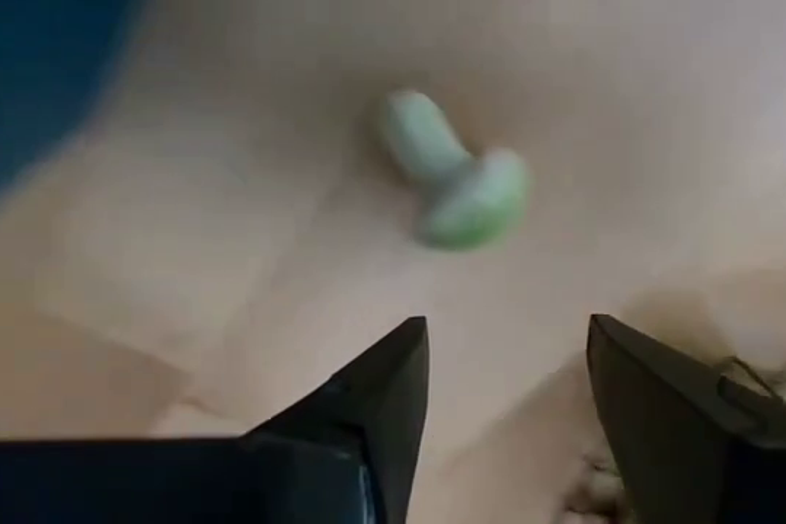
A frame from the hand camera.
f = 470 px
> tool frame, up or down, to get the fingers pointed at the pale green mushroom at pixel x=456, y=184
up
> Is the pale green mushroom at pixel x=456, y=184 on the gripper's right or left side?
left
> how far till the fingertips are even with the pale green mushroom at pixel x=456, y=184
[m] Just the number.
0.018
